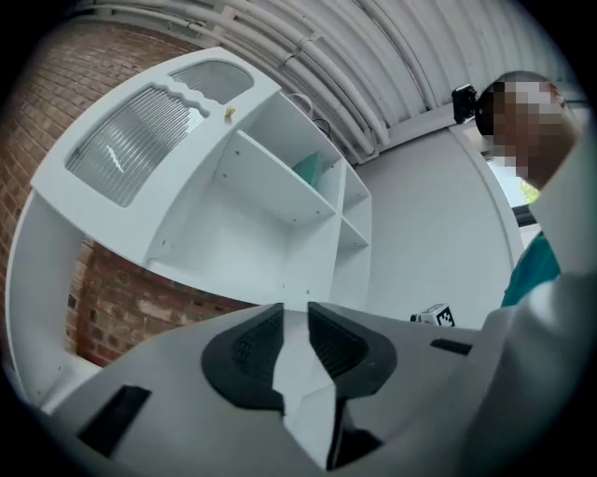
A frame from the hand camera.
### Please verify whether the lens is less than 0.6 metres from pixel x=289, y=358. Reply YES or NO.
YES

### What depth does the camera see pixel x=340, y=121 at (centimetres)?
Around 92 centimetres.

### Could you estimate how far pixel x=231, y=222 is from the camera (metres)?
Estimated at 0.46 metres.

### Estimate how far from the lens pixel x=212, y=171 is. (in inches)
Looks like 14 inches.

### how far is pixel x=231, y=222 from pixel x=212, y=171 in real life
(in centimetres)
~18 centimetres

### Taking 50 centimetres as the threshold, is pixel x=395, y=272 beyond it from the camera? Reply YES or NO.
YES

